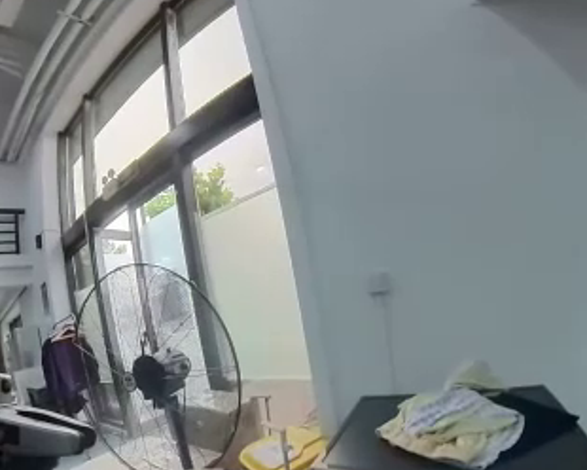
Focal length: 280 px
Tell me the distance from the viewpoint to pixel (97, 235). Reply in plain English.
In this image, the depth of pixel (97, 235) is roughly 10.2 ft.
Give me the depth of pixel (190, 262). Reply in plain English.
Pixel (190, 262) lies at roughly 7.1 ft from the camera.
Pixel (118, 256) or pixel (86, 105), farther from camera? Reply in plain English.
Of pixel (118, 256) and pixel (86, 105), the one farther from the camera is pixel (86, 105).
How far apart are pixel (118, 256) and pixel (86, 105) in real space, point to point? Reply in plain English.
The distance of pixel (118, 256) from pixel (86, 105) is about 7.7 ft.
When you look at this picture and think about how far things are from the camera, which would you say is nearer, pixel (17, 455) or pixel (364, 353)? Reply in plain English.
Between pixel (17, 455) and pixel (364, 353), the lens is nearest to pixel (17, 455).
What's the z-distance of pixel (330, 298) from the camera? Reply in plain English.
The depth at pixel (330, 298) is 4.2 ft.
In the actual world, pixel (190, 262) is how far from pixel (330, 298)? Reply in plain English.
A straight line from pixel (190, 262) to pixel (330, 298) would be 4.4 ft long.
